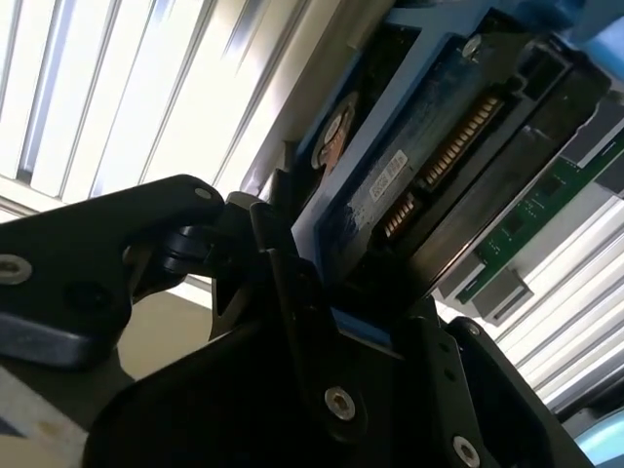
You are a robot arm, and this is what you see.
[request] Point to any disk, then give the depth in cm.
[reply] (438, 167), 9.1 cm
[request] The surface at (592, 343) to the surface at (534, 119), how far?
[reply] 32.9 cm
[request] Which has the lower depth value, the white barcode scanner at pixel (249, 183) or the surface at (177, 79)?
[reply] There isn't a white barcode scanner in this view.
